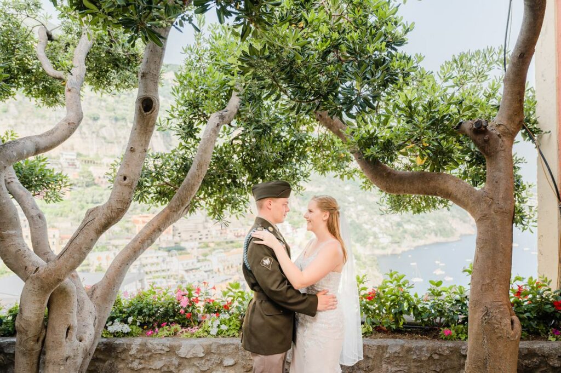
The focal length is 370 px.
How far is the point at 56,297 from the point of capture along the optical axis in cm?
289

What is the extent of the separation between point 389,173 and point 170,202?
6.08 ft

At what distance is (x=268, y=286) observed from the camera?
2270 millimetres

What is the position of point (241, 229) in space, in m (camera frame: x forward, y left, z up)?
(7.50, 0.79, -0.86)

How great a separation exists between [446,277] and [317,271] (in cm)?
289

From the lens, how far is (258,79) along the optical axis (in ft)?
8.25

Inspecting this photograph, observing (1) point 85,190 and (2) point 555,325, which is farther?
(1) point 85,190

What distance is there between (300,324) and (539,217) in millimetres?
3304

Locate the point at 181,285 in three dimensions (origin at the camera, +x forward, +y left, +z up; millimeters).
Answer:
(4305, 1144, -1141)

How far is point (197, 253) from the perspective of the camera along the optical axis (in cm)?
709

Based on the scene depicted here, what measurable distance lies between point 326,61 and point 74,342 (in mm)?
2883

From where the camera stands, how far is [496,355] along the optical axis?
2.49 m

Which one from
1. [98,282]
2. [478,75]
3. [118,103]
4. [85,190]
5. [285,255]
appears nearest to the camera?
[285,255]

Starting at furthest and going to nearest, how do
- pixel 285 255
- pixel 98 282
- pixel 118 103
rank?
1. pixel 118 103
2. pixel 98 282
3. pixel 285 255

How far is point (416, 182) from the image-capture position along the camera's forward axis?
284 cm

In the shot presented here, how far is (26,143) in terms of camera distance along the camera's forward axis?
102 inches

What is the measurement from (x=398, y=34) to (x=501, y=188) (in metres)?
1.35

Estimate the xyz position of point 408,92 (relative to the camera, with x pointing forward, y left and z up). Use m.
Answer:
(2.55, -0.88, 0.65)

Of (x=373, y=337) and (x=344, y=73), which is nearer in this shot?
(x=344, y=73)

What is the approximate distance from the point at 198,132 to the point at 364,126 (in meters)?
1.91

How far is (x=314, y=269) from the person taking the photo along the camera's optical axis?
7.53 feet

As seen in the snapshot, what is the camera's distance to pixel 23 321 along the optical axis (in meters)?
2.78

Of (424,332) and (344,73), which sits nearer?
(344,73)
